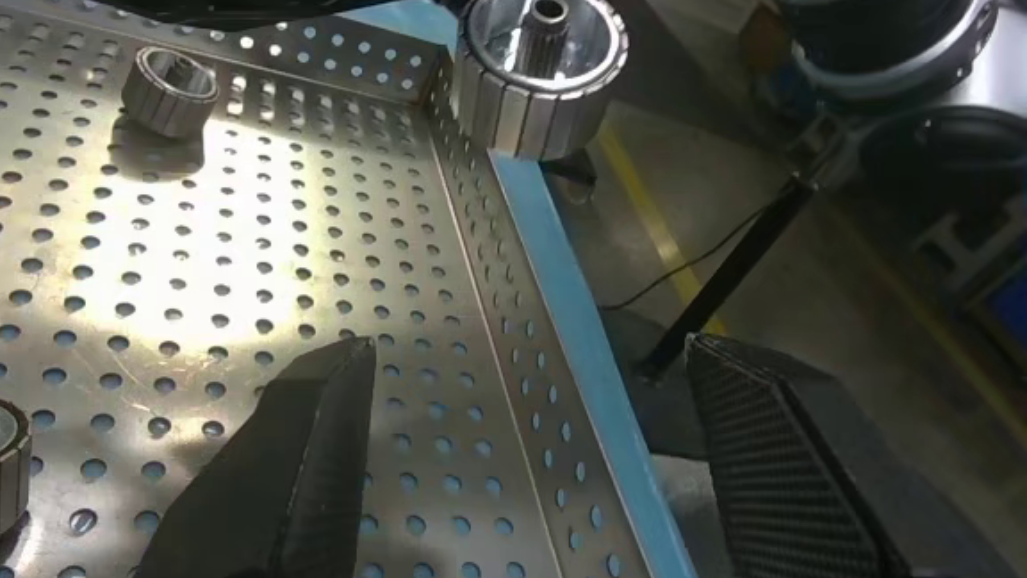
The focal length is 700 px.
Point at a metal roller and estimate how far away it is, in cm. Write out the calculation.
Location: (541, 49)
Edge pixels: (457, 54), (612, 80)
Size in pixels = √((612 − 457)² + (80 − 54)²) = 157 px
True size ≈ 3.3 cm
Distance = focal length × true size ÷ size in pixels = 700 × 3.3 ÷ 157 = 14.7 cm
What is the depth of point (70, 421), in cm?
18.9
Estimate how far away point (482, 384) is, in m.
0.25
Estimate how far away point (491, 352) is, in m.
0.27
